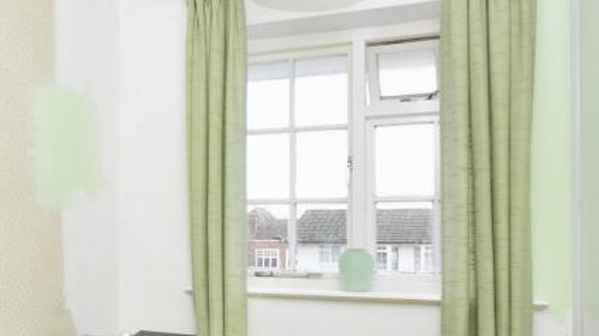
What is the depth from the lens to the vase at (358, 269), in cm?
243.0
